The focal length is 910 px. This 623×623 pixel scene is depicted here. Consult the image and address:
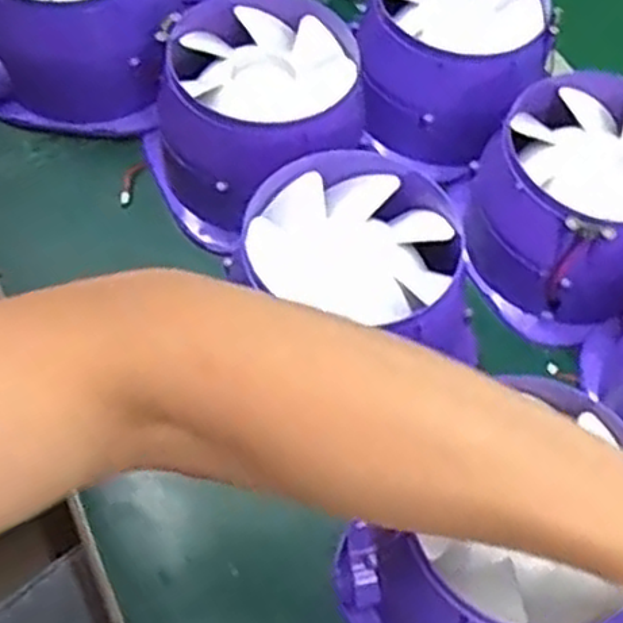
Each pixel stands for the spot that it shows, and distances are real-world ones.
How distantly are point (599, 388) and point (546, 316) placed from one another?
5.2cm

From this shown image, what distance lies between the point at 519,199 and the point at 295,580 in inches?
9.31

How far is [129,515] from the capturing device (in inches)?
18.70

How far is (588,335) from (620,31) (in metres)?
0.660

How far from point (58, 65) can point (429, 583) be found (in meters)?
0.380

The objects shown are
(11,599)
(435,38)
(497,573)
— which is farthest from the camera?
(11,599)

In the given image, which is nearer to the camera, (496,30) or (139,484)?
(139,484)

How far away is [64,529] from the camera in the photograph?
70.7 cm

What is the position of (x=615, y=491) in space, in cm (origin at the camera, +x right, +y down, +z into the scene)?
(10.2, 6.0, 30.8)

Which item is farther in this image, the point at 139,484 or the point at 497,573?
the point at 139,484

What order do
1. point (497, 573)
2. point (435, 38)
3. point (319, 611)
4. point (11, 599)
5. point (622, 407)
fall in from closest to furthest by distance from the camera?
point (497, 573) < point (319, 611) < point (622, 407) < point (435, 38) < point (11, 599)

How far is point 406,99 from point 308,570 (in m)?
0.282

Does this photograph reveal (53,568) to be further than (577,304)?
Yes

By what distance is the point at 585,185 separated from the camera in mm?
504

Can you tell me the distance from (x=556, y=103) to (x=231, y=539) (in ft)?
1.039

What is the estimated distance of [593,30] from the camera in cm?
105.7

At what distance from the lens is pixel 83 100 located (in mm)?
583

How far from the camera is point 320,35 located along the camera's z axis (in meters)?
0.545

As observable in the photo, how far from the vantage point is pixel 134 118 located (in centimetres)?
59.4

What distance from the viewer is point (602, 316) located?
21.21 inches

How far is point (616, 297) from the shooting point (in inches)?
20.69

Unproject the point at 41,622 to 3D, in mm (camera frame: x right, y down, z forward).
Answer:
(-181, 208, 640)

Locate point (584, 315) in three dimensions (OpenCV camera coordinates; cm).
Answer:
(16.3, 0.2, 53.9)
